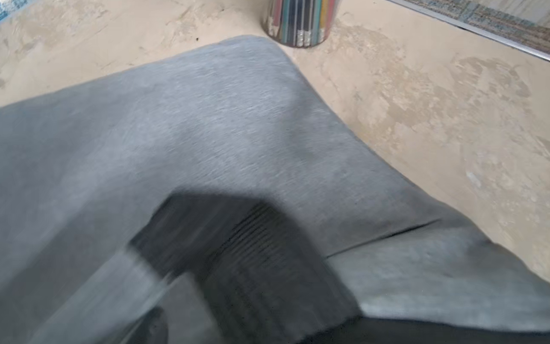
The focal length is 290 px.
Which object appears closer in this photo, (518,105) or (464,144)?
(464,144)

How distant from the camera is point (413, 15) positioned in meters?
0.38

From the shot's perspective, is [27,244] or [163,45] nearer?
[27,244]

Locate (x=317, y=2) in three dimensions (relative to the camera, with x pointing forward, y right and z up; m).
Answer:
(0.292, 0.040, 0.160)

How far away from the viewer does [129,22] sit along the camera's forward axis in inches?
11.58

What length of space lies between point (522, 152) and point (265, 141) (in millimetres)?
248

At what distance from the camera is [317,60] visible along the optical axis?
31.4 cm

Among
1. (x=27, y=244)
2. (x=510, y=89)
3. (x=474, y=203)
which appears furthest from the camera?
(x=510, y=89)

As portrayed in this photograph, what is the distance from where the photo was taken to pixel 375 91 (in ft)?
1.00

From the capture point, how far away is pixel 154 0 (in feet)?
1.04

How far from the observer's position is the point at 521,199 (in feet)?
0.90

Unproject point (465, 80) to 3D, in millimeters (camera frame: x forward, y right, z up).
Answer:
(338, 200, 93)

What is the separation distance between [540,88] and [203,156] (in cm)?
37.1

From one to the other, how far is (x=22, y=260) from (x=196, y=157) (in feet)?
0.39

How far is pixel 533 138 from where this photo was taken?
0.31 metres

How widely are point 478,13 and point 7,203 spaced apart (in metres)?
0.60

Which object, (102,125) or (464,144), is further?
(464,144)

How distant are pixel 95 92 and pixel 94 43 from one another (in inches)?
3.94

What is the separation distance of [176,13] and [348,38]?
0.655ft

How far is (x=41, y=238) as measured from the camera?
157 mm

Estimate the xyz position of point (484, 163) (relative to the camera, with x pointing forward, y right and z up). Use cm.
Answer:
(28.7, 18.4, 0.8)

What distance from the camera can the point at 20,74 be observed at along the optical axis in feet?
0.79

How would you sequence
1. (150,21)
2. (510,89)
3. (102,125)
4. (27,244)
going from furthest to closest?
1. (510,89)
2. (150,21)
3. (102,125)
4. (27,244)
